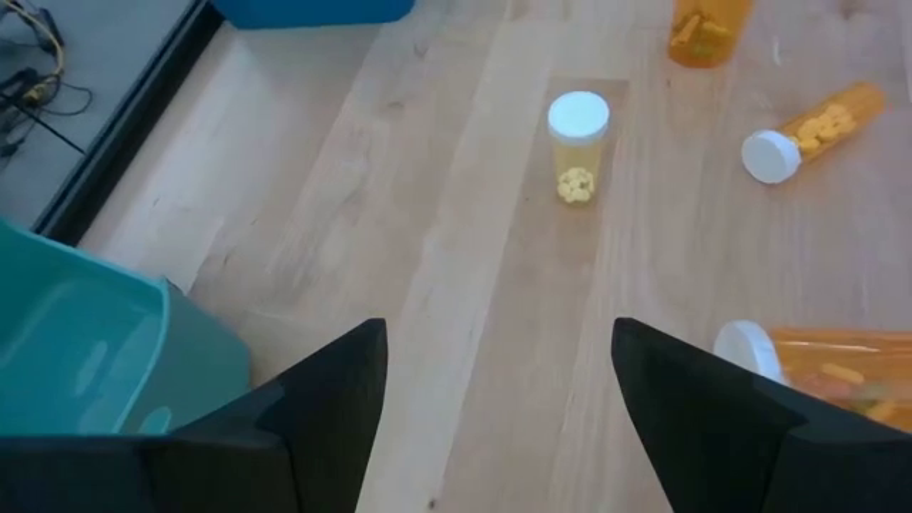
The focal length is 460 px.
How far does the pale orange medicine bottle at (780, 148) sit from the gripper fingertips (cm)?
Close to 18.9 cm.
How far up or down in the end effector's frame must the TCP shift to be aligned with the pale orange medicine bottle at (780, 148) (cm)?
The TCP, moving up or down in gripper coordinates to center on the pale orange medicine bottle at (780, 148), needs to go 3.1 cm up.
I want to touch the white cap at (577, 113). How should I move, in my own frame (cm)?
Travel 4.2 cm right, 4.7 cm up and 11.7 cm forward.
